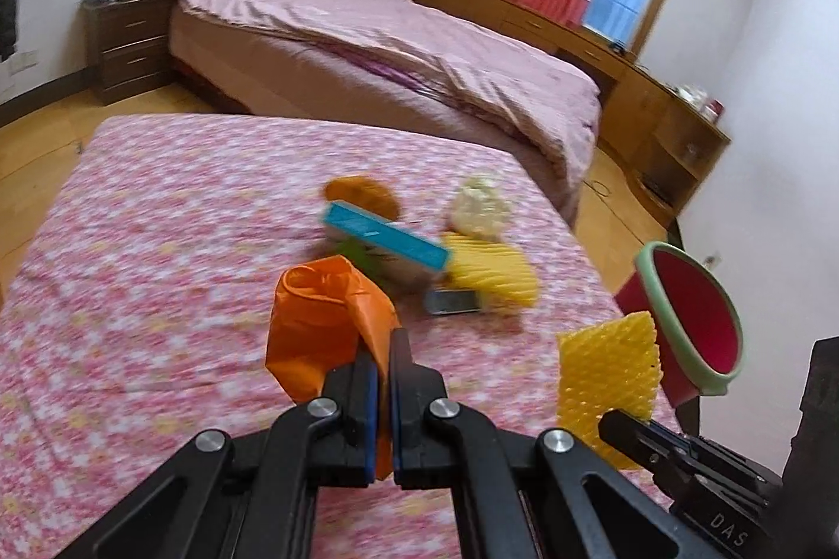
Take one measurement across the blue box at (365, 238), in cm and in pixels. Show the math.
Actual span ≈ 8.5 cm
Edge pixels: (322, 218), (440, 273)
Span in pixels = √((440 - 322)² + (273 - 218)²) = 130 px
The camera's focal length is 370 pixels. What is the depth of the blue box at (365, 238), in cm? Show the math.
Distance from the camera = focal length · actual span / span in pixels = 370 · 8.5 / 130 = 24.2 cm
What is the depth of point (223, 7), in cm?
117.4
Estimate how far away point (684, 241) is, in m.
1.633
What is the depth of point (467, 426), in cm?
7.2
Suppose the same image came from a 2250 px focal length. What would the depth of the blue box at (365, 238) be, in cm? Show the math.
Distance from the camera = focal length · actual span / span in pixels = 2250 · 8.5 / 130 = 147.1 cm
